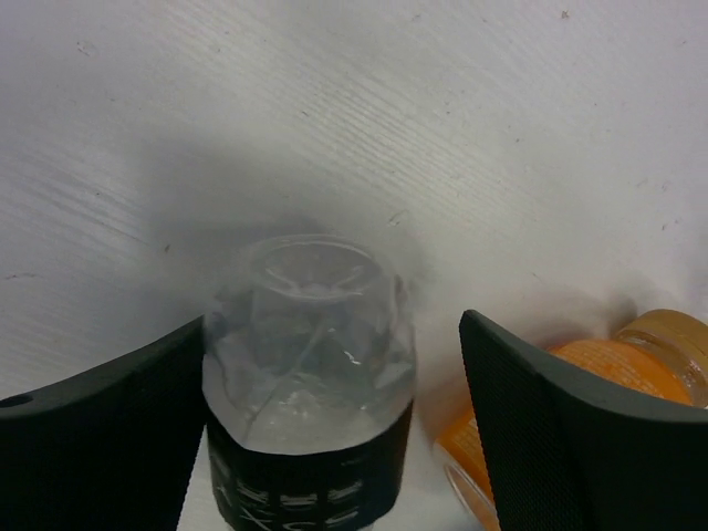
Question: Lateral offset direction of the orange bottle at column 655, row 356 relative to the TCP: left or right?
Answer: right

